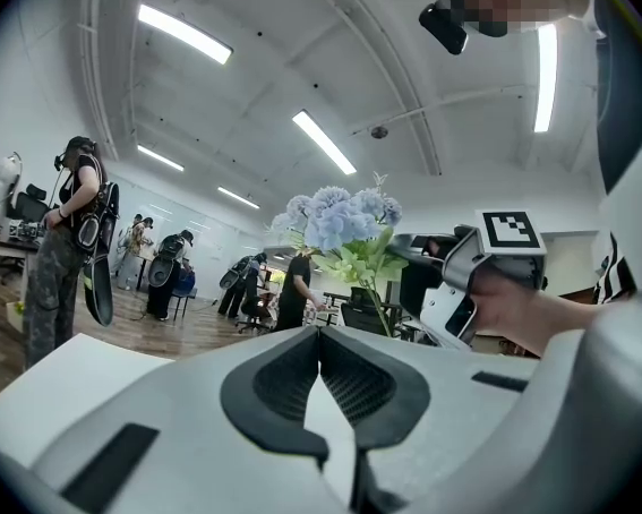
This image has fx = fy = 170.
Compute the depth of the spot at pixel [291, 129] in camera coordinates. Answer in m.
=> approximately 2.72 metres
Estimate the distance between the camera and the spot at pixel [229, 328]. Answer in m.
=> approximately 2.87 metres
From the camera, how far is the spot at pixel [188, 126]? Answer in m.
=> approximately 2.63 metres
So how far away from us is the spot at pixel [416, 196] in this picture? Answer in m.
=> approximately 2.96 metres
